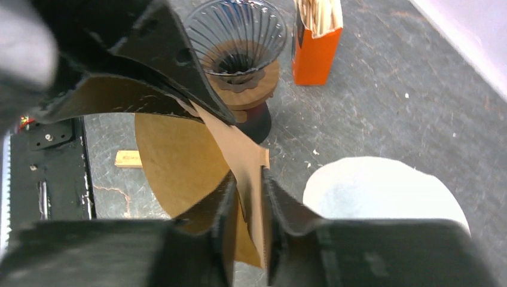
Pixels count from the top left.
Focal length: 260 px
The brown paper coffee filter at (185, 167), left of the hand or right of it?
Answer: Looks like left.
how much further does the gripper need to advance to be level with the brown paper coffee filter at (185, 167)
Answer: It's 0.008 m.
